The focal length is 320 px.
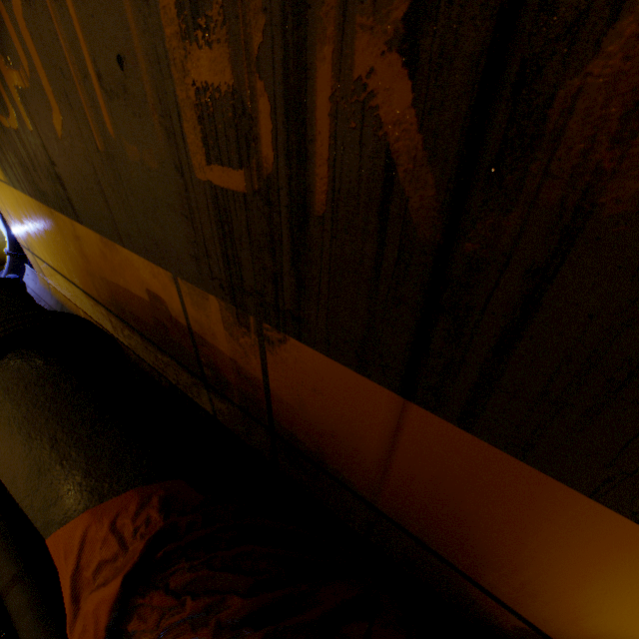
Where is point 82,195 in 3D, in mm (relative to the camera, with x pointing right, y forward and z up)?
(-1768, 2383, 927)

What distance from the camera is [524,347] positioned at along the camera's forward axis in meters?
0.92

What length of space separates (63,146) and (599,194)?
2.92 metres

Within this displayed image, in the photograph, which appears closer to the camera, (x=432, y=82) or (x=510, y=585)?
(x=432, y=82)

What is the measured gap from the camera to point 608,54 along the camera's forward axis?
1.88 ft

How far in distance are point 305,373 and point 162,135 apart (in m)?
1.32

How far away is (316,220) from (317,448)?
4.86 ft

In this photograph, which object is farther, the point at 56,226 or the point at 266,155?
the point at 56,226

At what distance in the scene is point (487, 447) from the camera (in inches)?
46.6

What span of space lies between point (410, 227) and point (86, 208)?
2.62 m

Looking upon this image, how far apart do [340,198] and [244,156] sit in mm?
456

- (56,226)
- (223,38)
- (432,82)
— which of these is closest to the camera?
(432,82)

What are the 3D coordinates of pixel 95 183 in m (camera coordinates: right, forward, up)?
(-1.50, 2.14, 0.91)

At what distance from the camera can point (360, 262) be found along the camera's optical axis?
1126mm

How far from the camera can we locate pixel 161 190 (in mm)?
1689

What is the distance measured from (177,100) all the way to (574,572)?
2.42 m

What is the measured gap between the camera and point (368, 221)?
103 cm

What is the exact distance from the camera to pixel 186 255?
1.86 m

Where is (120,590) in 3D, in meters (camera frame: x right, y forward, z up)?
(-0.70, 1.12, -0.95)

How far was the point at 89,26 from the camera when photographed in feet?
4.60

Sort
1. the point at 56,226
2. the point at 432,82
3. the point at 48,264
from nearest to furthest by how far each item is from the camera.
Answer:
the point at 432,82 < the point at 56,226 < the point at 48,264

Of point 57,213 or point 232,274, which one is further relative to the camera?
point 57,213

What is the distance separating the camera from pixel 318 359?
1.57m
